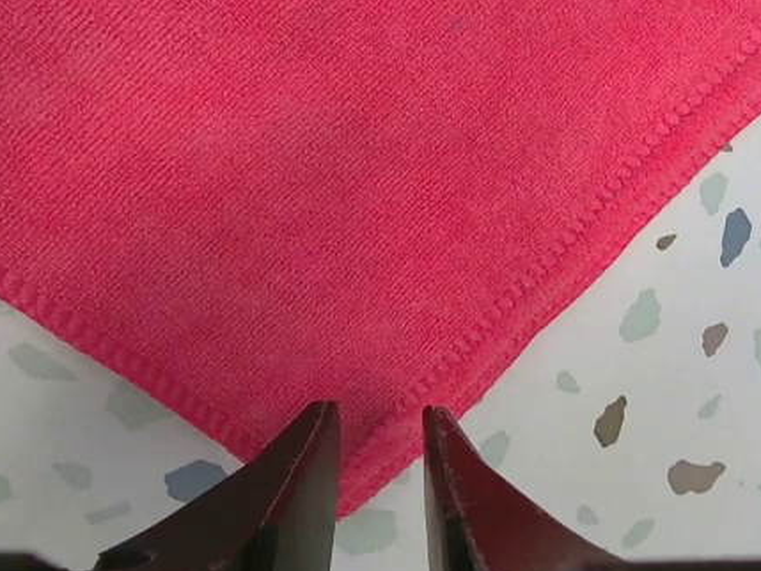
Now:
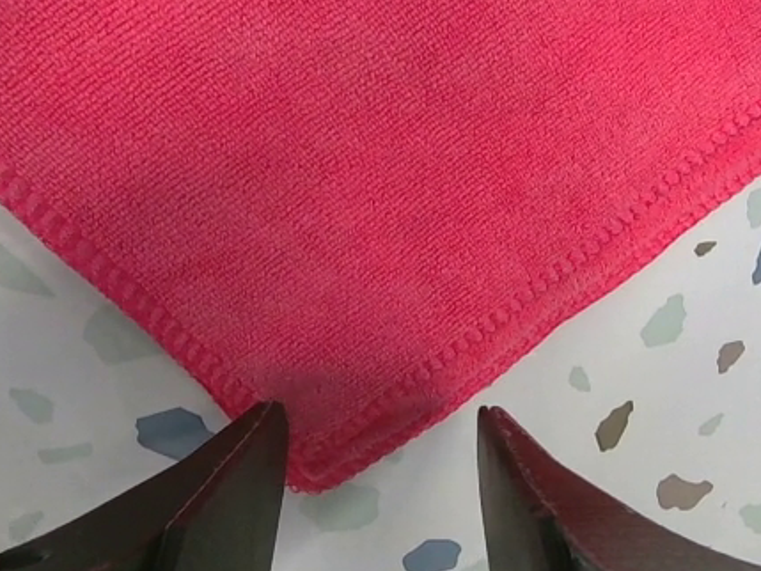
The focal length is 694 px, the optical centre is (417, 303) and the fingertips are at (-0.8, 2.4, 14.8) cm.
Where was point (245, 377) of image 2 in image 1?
[250, 427]
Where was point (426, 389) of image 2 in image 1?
[417, 412]
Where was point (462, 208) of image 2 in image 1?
[418, 245]
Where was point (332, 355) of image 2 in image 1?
[324, 394]
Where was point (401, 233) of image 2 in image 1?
[366, 276]
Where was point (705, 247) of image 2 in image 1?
[665, 241]
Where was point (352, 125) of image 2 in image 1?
[304, 190]
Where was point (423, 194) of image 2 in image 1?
[379, 239]
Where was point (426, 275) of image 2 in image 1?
[397, 310]
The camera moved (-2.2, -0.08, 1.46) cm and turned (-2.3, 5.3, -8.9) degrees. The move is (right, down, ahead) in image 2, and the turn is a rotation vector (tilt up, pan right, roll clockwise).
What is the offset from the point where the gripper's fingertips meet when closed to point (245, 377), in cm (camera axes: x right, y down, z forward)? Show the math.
In image 1: (250, 427)
Lens distortion: small
With the camera's turn undone = (250, 427) rotated by (2.3, -5.3, 8.9) degrees = (166, 369)
Parallax in x = 166 - 245 = -79 px
Pixels from centre = 166 - 417 = -251 px
Depth = (focal length · move right - pixels from centre · move ahead) / parallax = (694 · (-2.2) - (-251) · 1.46) / (-79) = (-1526.8 - (-366.46)) / (-79) = -1160.34 / (-79) = 14.7 cm
Right of the camera = (x - centre x) · depth / focal length = (245 - 417) · 14.7 / 694 = -3.6 cm
Down from the camera = (y - centre y) · depth / focal length = (377 - 303) · 14.7 / 694 = 1.6 cm
Offset = (right, down, depth) - fingertips = (-3.6, 1.6, 14.7) - (-0.8, 2.4, 14.8) = (-2.8, -0.8, -0.1) cm
Between the fingers? maybe
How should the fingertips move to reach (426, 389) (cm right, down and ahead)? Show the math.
In image 1: (417, 412)
Lens distortion: small
With the camera's turn undone = (417, 412) rotated by (2.3, -5.3, 8.9) degrees = (338, 378)
Parallax in x = 338 - 426 = -88 px
Pixels from centre = 338 - 417 = -79 px
Depth = (focal length · move right - pixels from centre · move ahead) / parallax = (694 · (-2.2) - (-79) · 1.46) / (-88) = (-1526.8 - (-115.34)) / (-88) = -1411.46 / (-88) = 16.0 cm
Right of the camera = (x - centre x) · depth / focal length = (426 - 417) · 16.0 / 694 = 0.2 cm
Down from the camera = (y - centre y) · depth / focal length = (389 - 303) · 16.0 / 694 = 2.0 cm
Offset = (right, down, depth) - fingertips = (0.2, 2.0, 16.0) - (-0.8, 2.4, 14.8) = (1.0, -0.4, 1.2) cm
Between the fingers? maybe
